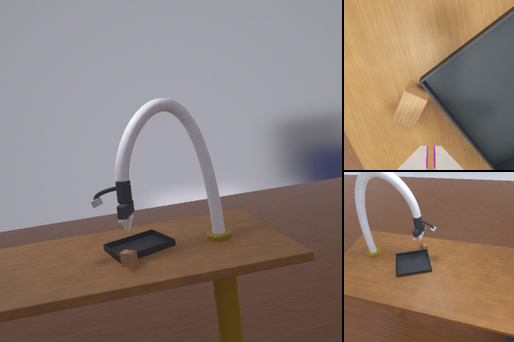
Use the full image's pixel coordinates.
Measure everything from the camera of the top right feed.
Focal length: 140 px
| the tray L-R distance from jaws (m; use signs: + is right) | 0.10 |
| approach-axis distance from fingertips to the block (m) | 0.06 |
| the block left-right relation to gripper | left |
| gripper-frame vertical shift to the block (m; use signs: + is up) | 0.01 |
